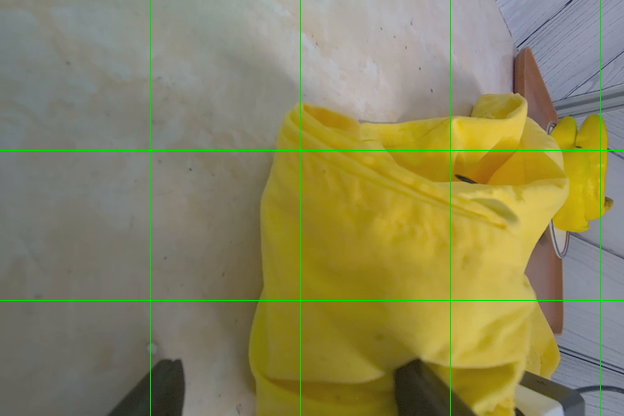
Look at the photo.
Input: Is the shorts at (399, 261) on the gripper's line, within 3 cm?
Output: no
